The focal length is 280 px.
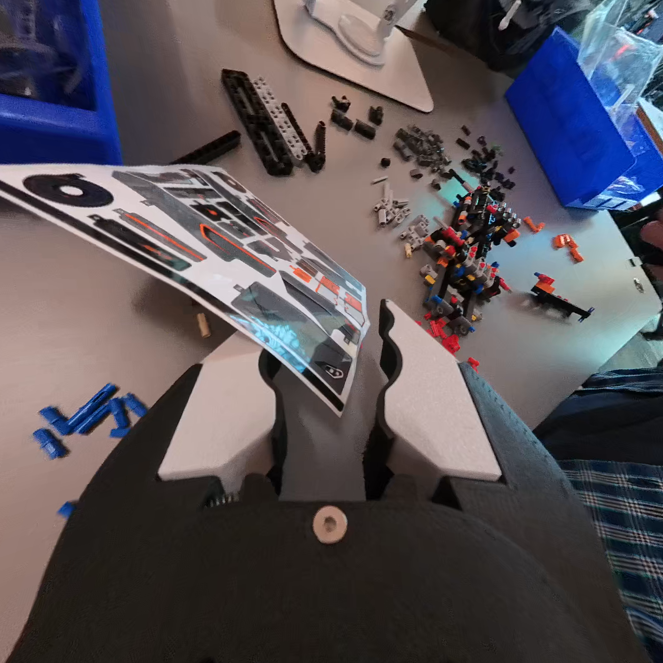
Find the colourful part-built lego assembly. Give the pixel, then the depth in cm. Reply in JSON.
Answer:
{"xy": [466, 251], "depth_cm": 27.1}

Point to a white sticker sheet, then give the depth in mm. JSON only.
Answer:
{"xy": [215, 244], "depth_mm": 124}

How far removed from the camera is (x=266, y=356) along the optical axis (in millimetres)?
100

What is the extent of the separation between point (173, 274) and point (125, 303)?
0.092 metres

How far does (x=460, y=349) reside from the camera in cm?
27.6

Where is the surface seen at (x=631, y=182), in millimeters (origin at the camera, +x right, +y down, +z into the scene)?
(550, -274, 510)

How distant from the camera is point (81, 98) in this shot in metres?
0.144

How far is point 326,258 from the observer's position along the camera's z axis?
20.8cm

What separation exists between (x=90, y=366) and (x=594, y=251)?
73.1 cm

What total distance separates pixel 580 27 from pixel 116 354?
937mm

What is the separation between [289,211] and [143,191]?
5.14 inches

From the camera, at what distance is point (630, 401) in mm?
302

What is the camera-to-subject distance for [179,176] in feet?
0.495

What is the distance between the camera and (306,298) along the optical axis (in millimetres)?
143

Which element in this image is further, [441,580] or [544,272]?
[544,272]

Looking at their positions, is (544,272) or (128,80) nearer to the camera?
(128,80)

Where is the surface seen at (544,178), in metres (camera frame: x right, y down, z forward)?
(0.393, -0.284, 0.514)

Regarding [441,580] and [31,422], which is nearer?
[441,580]

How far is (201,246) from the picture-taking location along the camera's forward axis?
0.117 meters
